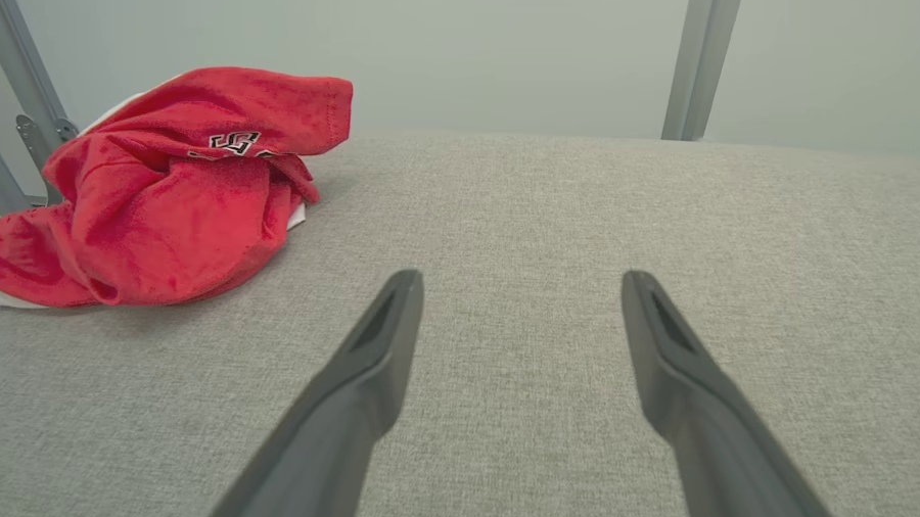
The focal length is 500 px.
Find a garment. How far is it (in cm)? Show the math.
Position in the image: (182, 179)
Edges: (23, 301), (348, 82)
Span in the image = √((348 - 23)² + (301 - 82)²) = 392 px
Physical span ≈ 20.7 cm
Distance from the camera = focal length · physical span / span in the image = 500 · 20.7 / 392 = 26.4 cm
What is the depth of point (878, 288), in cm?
26.7
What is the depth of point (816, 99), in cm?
70.3
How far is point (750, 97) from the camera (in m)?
0.71
